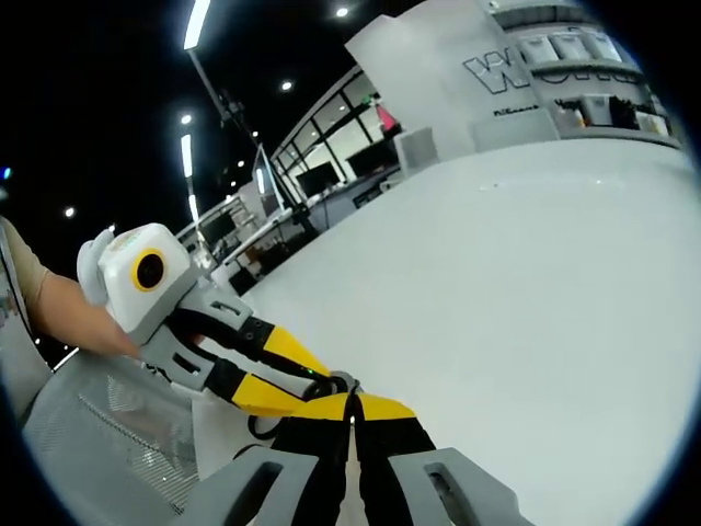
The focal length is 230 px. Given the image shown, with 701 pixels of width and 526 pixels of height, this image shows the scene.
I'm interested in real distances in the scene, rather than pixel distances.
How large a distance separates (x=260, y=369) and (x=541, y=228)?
0.34 metres

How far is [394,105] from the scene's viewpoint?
1780 mm

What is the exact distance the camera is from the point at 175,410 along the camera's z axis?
208 mm

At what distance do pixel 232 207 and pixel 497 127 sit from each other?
4423 millimetres

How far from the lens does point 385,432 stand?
0.07 meters

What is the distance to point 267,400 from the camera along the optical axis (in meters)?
0.11

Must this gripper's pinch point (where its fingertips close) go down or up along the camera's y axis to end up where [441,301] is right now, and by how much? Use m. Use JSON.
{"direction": "up", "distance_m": 0.042}

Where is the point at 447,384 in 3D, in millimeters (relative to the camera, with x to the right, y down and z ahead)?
(56, 63, 120)

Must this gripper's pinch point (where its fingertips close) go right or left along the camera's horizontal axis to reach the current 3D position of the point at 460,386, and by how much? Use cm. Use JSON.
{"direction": "right", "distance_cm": 5.8}

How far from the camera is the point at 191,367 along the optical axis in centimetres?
11.4

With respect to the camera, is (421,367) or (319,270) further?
(319,270)

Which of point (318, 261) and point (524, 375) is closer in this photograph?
point (524, 375)

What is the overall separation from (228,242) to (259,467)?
3.64 m

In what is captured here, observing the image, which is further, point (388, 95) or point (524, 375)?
point (388, 95)

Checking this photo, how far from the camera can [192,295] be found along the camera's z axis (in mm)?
148

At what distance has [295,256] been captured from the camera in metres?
0.60

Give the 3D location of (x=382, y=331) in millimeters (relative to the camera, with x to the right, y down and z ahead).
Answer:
(25, 45, 190)

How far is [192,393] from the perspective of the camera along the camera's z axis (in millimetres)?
105

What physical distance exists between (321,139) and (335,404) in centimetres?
393.9

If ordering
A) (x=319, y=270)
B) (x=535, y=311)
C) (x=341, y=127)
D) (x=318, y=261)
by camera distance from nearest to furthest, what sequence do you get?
1. (x=535, y=311)
2. (x=319, y=270)
3. (x=318, y=261)
4. (x=341, y=127)

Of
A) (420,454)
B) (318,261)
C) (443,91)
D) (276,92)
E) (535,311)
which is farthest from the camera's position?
(276,92)

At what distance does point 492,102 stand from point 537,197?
2018 millimetres

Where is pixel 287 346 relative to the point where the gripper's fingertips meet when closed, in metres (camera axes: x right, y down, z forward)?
(-0.047, -0.017, 0.017)

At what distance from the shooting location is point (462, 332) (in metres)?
0.15

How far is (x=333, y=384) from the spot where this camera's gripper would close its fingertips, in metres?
0.02

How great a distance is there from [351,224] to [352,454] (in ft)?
1.86

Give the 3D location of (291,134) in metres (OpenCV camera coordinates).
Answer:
(-1.057, -2.473, 3.334)
